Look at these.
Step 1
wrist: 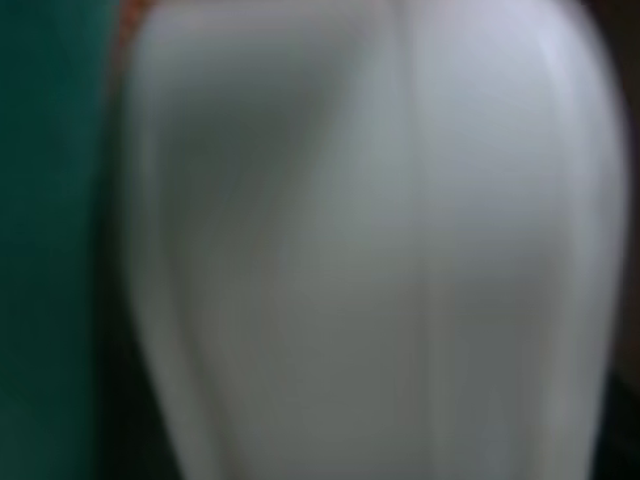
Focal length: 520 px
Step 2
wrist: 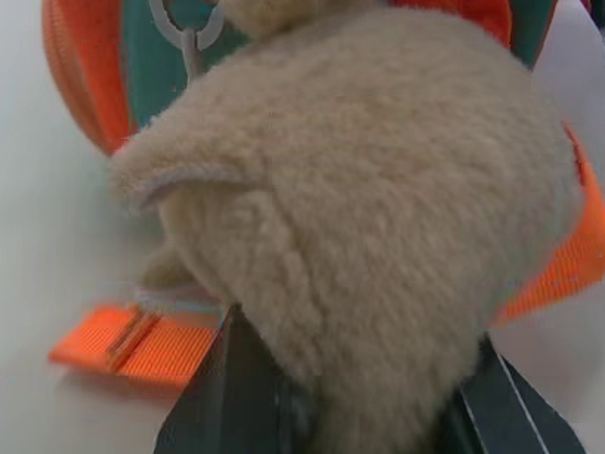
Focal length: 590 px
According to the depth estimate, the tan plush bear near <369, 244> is 0.063 m from the camera.
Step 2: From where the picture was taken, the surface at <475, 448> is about 0.061 m away.
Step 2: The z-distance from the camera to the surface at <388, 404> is 0.063 m.
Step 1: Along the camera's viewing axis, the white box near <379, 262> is 0.090 m out.
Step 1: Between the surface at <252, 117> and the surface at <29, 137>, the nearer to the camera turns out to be the surface at <29, 137>.
